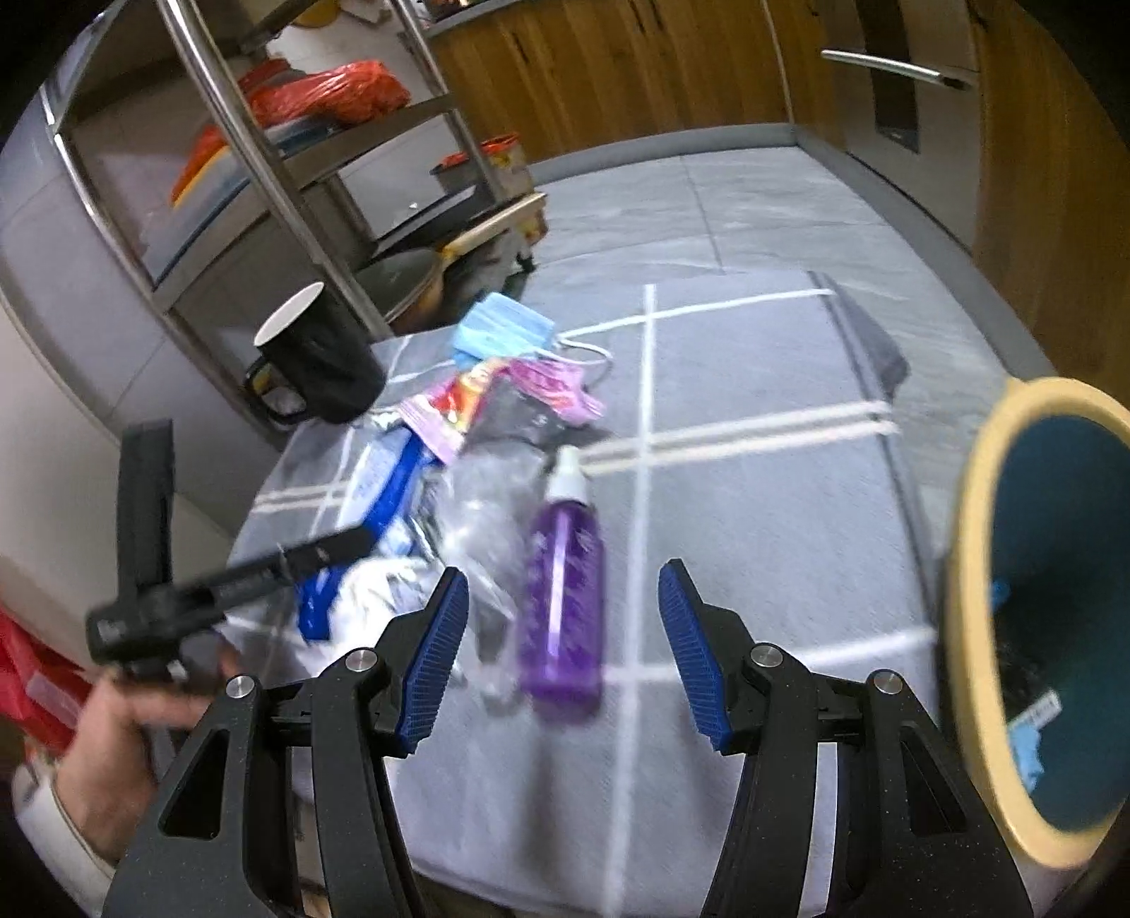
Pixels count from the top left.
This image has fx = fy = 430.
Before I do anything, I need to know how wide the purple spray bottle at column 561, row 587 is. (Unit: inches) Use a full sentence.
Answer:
From the image, the width of the purple spray bottle at column 561, row 587 is estimated at 1.4 in.
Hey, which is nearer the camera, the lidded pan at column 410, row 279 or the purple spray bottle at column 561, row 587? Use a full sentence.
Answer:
Comparing how far the lidded pan at column 410, row 279 and the purple spray bottle at column 561, row 587 are from the camera, the nearer is the purple spray bottle.
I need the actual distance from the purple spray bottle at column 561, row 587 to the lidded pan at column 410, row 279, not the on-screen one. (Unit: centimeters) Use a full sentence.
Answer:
A straight line from the purple spray bottle at column 561, row 587 to the lidded pan at column 410, row 279 would be 55.0 cm long.
